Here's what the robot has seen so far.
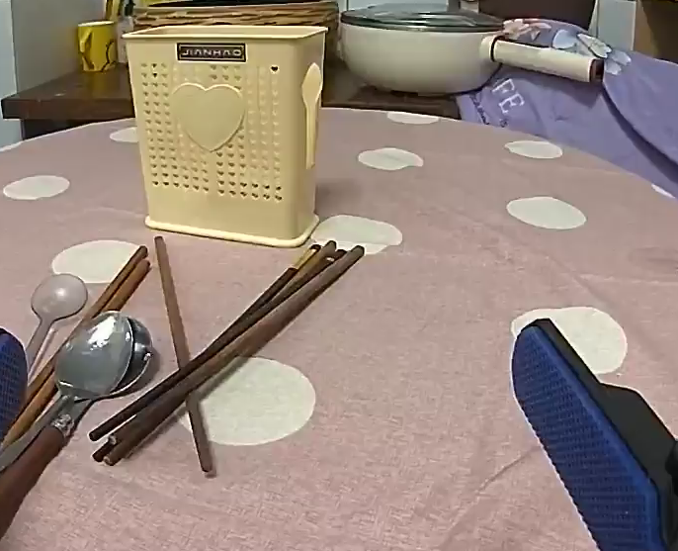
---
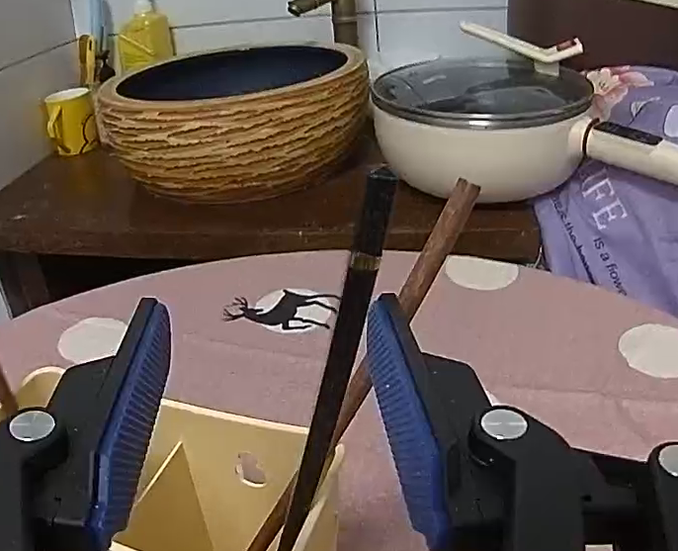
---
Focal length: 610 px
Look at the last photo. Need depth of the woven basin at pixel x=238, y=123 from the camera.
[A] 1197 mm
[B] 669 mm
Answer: [B]
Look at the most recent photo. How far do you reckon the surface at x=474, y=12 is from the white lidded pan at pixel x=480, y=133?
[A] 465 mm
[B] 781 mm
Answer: [A]
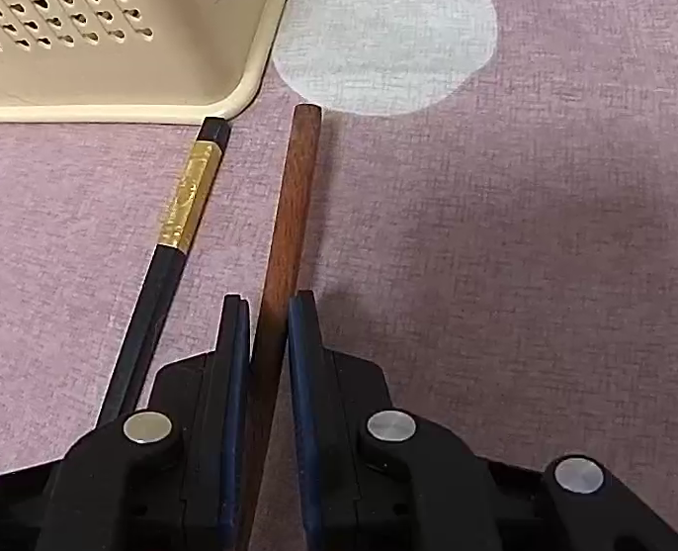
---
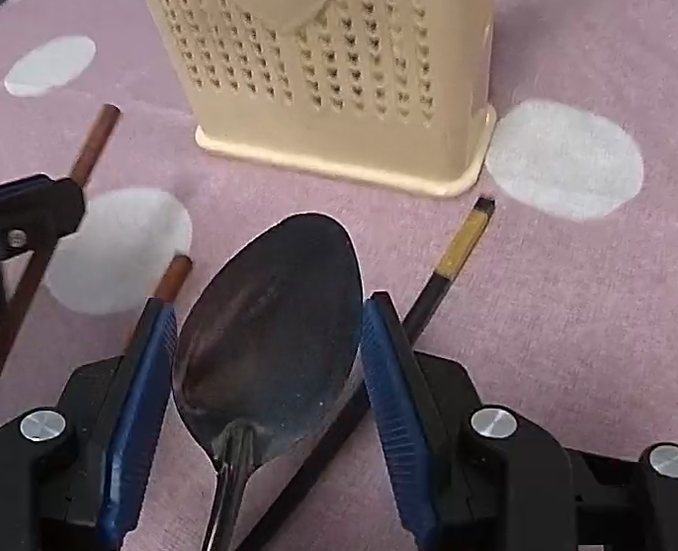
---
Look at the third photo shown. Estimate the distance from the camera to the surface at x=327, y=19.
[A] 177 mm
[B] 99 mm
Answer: [A]
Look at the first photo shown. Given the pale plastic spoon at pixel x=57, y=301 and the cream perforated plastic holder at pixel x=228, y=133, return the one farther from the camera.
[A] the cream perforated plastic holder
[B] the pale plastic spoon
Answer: [A]
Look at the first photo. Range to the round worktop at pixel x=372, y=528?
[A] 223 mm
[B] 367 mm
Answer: [A]
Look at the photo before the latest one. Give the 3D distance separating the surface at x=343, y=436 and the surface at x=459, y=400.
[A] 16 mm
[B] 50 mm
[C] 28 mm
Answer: [B]
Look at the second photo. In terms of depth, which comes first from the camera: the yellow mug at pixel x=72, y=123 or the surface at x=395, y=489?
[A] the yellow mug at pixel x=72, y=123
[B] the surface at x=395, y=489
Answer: [B]
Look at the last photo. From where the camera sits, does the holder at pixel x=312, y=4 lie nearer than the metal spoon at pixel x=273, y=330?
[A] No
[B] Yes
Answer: [A]
